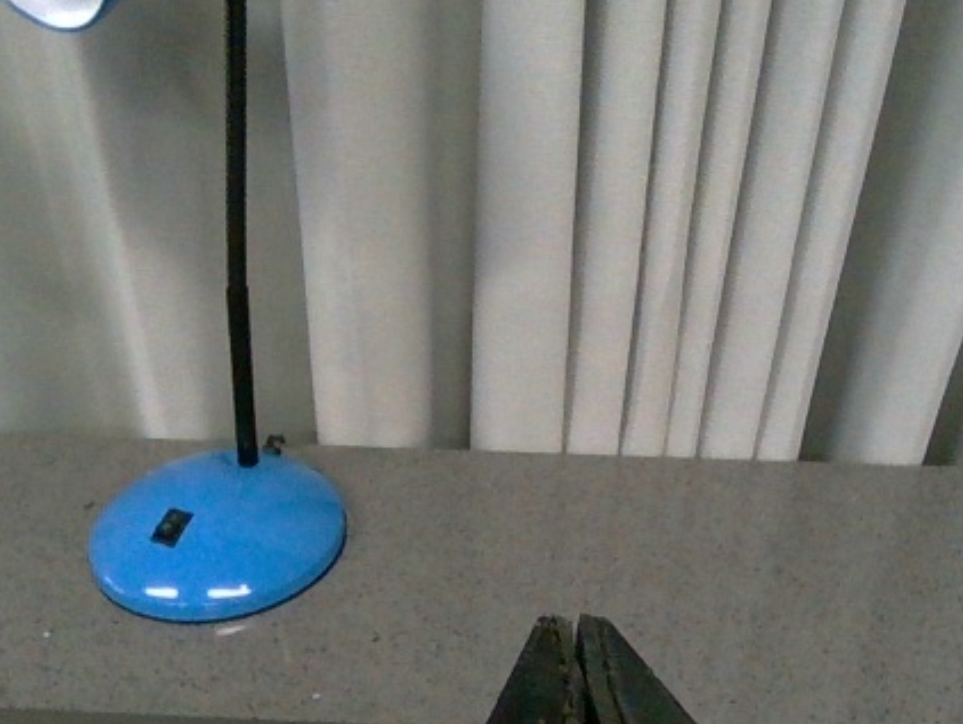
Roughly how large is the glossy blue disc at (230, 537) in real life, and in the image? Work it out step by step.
True size ≈ 13.7 cm
Edge pixels: (90, 537), (343, 537)
Apparent size = 343 − 90 = 253 px
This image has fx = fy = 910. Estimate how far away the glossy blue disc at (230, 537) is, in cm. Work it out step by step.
Depth = focal length × true size / apparent size = 910 × 13.7 / 253 = 49.3 cm
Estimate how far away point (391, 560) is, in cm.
50.0
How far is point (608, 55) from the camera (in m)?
0.444
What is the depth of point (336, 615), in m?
0.462
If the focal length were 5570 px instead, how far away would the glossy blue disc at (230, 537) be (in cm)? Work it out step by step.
Depth = focal length × true size / apparent size = 5570 × 13.7 / 253 = 301.6 cm
